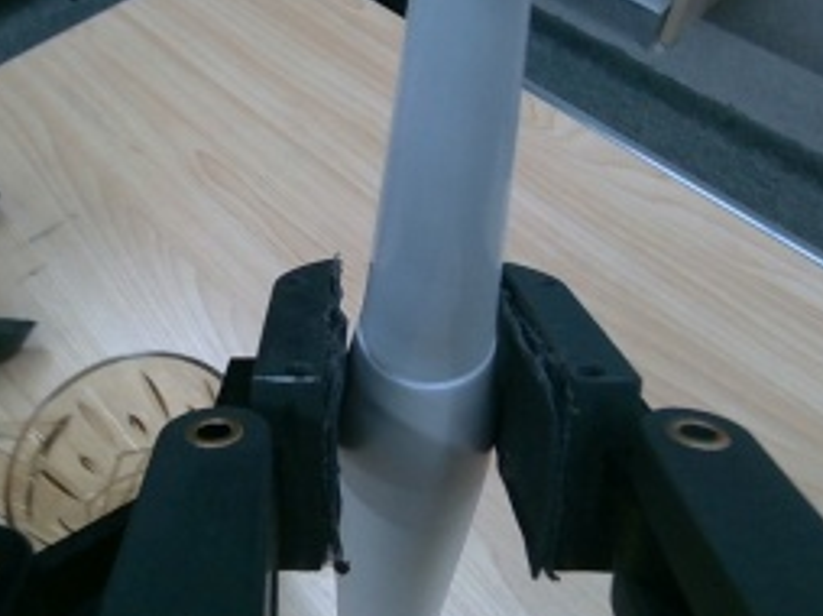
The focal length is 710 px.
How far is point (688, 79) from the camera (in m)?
1.355
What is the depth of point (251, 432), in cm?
7.1
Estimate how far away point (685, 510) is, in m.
0.060
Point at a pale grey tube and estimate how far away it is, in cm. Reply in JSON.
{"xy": [416, 410], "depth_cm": 8.7}
